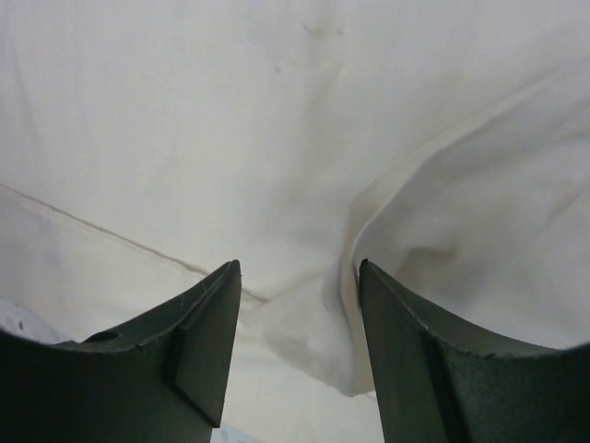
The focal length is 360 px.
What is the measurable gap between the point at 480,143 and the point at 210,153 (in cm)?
14.1

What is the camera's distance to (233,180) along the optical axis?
208 mm

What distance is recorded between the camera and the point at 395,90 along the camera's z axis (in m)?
0.157

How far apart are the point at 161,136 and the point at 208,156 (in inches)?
1.47

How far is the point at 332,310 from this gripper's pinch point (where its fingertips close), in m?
0.063

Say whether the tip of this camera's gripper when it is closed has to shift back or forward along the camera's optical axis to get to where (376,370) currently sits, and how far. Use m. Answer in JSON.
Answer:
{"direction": "back", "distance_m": 0.032}

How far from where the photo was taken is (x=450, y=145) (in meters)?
0.152

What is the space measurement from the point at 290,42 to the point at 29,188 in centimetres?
26.9

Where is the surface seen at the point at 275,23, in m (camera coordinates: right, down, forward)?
(-0.013, -0.097, 0.171)

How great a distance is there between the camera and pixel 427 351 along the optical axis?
71mm

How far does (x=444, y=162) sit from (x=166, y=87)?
0.527 feet

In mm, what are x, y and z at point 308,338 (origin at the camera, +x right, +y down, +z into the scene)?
(4, 66, 216)

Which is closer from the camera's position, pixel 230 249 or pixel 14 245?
pixel 230 249

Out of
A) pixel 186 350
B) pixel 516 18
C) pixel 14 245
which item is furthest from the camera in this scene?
pixel 14 245

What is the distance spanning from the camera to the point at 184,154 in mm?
218

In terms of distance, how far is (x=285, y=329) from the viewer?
0.730 ft

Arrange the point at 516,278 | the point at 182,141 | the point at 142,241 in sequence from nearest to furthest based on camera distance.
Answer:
the point at 516,278 < the point at 182,141 < the point at 142,241

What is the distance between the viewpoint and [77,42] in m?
0.232

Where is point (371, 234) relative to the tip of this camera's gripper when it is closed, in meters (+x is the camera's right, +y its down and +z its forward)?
(0.036, -0.014, 0.030)

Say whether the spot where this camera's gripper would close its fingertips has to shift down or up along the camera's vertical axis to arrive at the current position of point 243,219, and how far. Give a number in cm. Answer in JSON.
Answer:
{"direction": "up", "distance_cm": 2.3}

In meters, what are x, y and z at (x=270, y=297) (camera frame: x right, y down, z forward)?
(-0.019, 0.043, 0.221)

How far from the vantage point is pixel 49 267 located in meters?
0.326

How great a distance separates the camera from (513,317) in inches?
6.37

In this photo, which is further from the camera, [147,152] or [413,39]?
[147,152]

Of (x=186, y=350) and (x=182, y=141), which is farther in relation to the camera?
(x=182, y=141)

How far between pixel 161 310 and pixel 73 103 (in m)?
0.227

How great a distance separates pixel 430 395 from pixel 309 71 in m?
0.148
